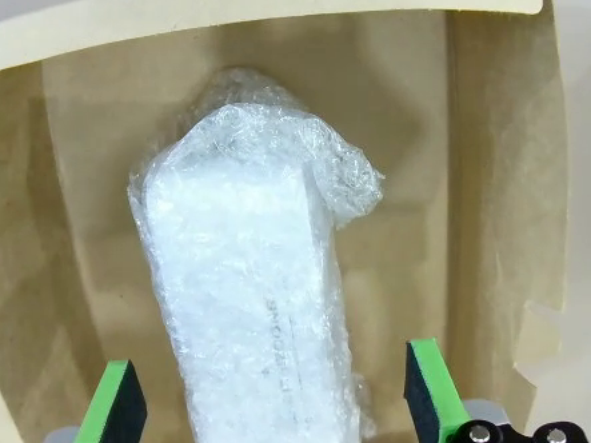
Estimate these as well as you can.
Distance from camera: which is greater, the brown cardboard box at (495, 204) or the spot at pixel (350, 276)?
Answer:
The spot at pixel (350, 276) sits farther back.
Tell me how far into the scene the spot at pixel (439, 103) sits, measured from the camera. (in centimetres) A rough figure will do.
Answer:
About 20 centimetres.
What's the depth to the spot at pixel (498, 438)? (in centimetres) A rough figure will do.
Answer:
The camera is 9 centimetres from the spot at pixel (498, 438).
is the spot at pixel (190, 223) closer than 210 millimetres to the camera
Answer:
Yes
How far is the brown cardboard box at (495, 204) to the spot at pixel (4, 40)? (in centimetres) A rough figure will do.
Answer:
About 17 centimetres, straight-line.
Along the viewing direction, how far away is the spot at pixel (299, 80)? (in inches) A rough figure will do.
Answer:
8 inches or so.
